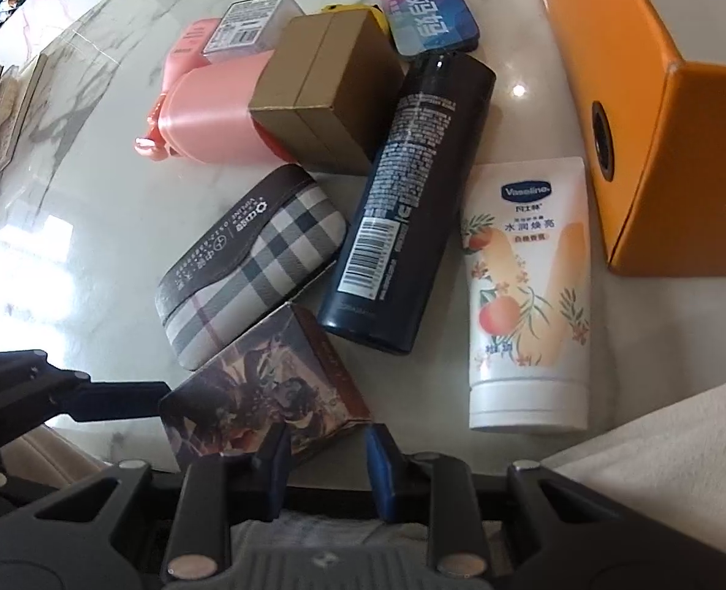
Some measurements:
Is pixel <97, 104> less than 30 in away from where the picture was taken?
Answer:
yep
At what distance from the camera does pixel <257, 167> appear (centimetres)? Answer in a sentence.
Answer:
From the lens, pixel <257, 167> is about 24.7 cm away.
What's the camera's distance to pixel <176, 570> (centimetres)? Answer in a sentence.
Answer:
The depth of pixel <176, 570> is 5.1 cm.
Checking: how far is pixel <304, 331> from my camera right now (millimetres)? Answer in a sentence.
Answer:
The z-distance from the camera to pixel <304, 331> is 183 mm.
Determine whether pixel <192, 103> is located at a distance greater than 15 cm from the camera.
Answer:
yep
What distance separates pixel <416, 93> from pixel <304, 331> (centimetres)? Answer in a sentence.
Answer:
The direct distance between pixel <416, 93> and pixel <304, 331> works out to 11.1 cm.
